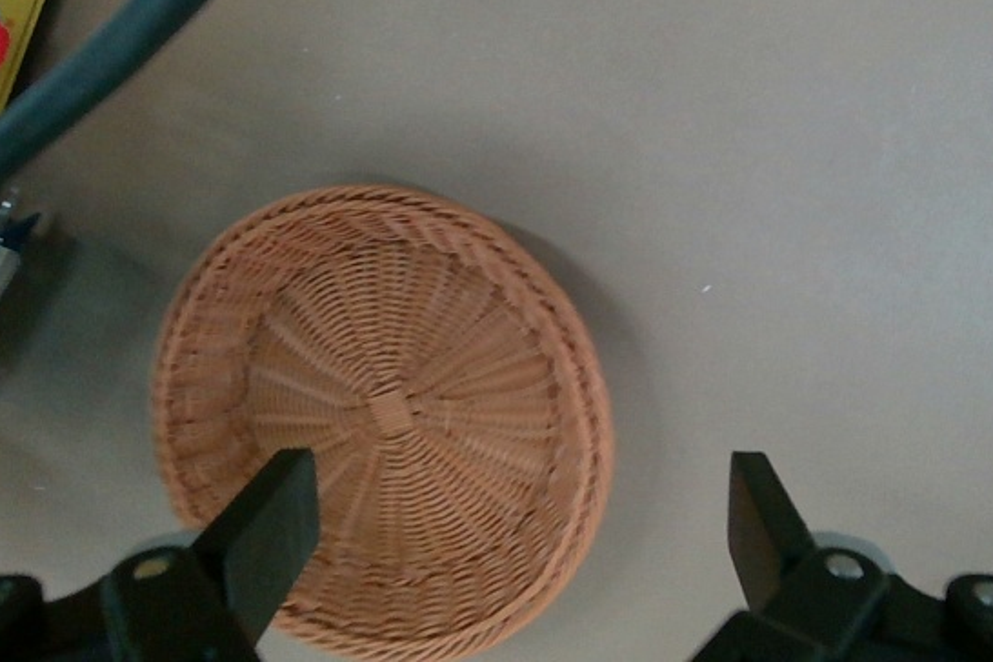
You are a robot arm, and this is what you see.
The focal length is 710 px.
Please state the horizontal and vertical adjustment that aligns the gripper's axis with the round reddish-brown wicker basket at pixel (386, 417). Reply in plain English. To center the round reddish-brown wicker basket at pixel (386, 417) on the tool axis, the gripper moves 11.3 centimetres left and 11.4 centimetres down.
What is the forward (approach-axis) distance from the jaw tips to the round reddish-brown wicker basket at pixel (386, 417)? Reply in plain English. The forward distance from the fingertips along the tool axis to the round reddish-brown wicker basket at pixel (386, 417) is 27.9 centimetres.
